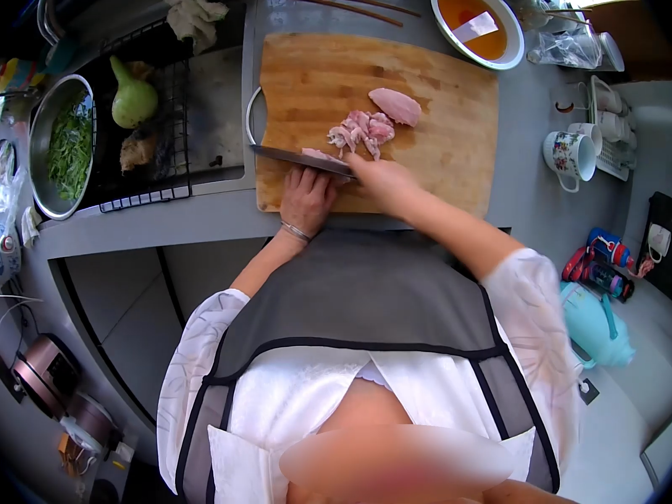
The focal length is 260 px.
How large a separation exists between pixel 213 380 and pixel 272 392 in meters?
0.061

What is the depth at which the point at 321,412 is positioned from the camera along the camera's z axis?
0.144 metres

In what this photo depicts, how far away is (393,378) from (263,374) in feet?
0.309

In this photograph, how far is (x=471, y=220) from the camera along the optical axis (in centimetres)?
29.2

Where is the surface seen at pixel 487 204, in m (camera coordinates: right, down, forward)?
(0.310, -0.098, 0.457)

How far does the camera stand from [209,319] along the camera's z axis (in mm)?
260

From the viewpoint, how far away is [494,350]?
6.66 inches

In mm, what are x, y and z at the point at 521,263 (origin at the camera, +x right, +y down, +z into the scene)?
(201, 12, 226)

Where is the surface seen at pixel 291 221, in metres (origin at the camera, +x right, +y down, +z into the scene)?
(-0.070, -0.048, 0.398)

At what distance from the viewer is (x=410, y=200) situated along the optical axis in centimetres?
30.9

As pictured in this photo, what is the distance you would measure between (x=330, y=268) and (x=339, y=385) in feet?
0.402

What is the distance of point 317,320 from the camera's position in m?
0.197

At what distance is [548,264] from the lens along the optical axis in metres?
0.232

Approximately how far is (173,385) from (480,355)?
0.271 metres

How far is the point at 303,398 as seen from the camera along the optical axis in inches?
5.95

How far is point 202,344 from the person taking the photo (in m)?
0.228

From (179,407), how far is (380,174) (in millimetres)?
348
